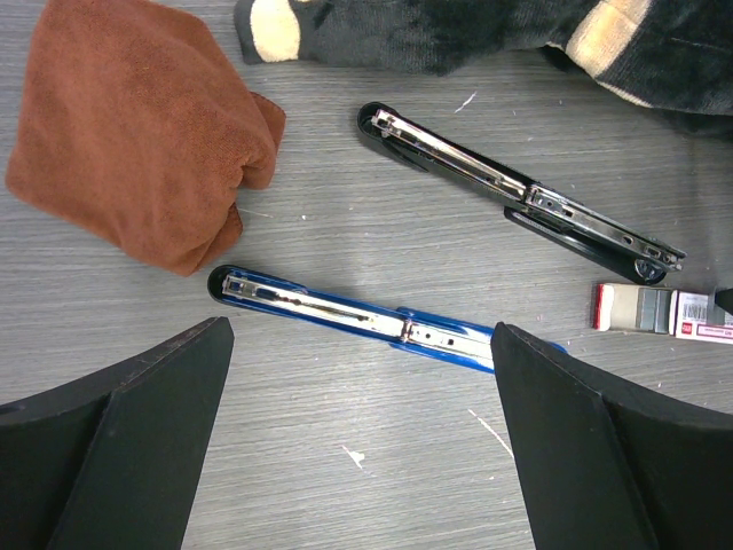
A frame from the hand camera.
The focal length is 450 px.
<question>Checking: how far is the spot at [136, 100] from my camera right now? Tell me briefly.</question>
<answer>24.3 centimetres, roughly.</answer>
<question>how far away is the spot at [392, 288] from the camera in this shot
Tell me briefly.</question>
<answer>Approximately 35.1 centimetres.</answer>
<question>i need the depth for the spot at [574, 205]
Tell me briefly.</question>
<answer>Approximately 34.6 centimetres.</answer>
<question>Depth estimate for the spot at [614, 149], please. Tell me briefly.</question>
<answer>That's 38.0 centimetres.</answer>
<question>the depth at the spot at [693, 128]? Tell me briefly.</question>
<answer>Somewhere near 35.9 centimetres.</answer>
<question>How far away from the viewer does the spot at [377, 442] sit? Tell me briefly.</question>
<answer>About 34.9 centimetres from the camera.</answer>
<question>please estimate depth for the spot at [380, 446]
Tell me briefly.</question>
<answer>34.9 centimetres or so.</answer>
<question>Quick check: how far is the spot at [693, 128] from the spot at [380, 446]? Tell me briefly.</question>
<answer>I get 35.7 centimetres.</answer>
